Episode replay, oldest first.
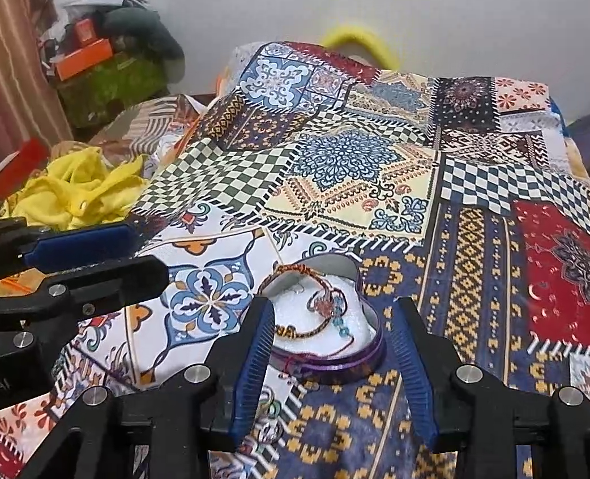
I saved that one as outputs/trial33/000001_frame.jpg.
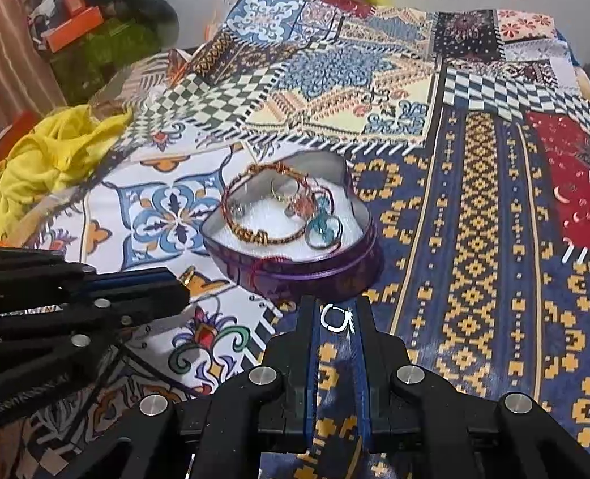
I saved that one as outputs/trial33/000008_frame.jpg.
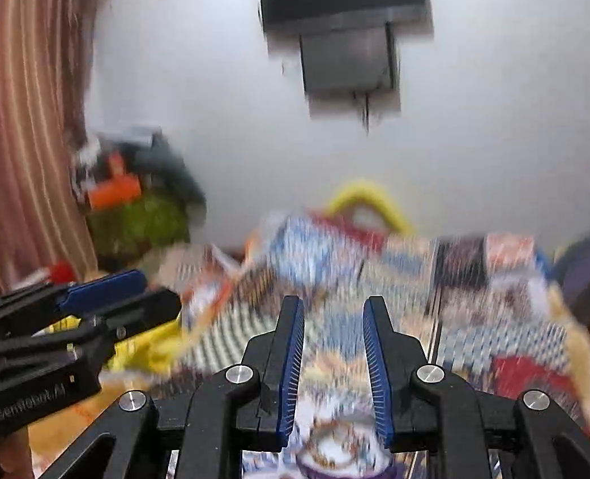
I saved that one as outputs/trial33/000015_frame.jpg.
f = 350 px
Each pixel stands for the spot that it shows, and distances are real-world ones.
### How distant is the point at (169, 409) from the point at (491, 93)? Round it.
154 cm

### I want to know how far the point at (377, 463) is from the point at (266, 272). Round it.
52 cm

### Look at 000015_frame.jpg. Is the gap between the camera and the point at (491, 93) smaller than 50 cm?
nope

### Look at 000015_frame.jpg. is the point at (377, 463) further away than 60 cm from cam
nope

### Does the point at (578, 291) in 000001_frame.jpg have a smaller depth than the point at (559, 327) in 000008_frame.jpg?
nope

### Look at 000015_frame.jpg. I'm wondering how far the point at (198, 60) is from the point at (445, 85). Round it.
125 cm

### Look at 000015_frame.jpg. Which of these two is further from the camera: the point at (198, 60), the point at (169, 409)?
the point at (198, 60)

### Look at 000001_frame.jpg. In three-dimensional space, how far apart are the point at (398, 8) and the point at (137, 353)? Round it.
141 cm

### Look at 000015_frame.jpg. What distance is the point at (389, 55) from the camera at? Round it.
124 cm

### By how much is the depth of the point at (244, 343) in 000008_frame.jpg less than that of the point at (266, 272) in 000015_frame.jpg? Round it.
60 cm

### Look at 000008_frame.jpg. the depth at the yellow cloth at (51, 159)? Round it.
54 cm

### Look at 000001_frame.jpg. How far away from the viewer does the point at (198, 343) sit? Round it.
25 cm

